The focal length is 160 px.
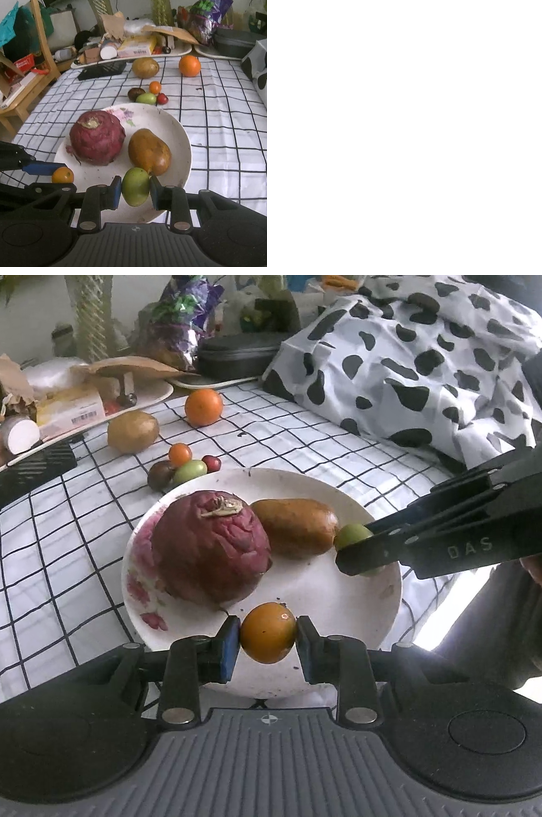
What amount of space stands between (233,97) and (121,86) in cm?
25.5

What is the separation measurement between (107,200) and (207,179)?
0.485 feet

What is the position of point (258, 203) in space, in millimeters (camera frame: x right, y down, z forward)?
(161, 88, 145)

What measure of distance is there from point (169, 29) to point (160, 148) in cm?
40.2

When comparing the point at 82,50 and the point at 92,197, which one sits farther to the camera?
the point at 82,50

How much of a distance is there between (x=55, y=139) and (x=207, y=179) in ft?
0.960

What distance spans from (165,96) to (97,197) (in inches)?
9.84

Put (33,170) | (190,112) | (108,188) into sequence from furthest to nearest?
(190,112) > (33,170) > (108,188)

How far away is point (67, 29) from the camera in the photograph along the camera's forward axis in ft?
2.755

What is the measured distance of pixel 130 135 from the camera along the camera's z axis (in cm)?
26.2

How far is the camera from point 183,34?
0.395m

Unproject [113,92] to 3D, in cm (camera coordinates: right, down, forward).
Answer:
(-4.6, -9.8, 36.8)

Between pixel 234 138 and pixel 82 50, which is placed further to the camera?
pixel 82 50

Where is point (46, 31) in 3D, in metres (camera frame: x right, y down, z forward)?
(-0.543, -0.641, 0.744)

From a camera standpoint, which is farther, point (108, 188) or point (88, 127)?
point (88, 127)

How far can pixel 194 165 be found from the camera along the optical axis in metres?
0.206

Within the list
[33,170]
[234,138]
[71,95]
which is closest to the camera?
[33,170]

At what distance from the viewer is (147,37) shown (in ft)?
1.560

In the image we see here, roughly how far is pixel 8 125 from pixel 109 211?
0.842 m

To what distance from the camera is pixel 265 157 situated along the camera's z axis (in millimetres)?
179

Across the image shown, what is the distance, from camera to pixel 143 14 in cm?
85.2

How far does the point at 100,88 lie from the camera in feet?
1.300

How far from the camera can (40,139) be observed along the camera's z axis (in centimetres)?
32.4
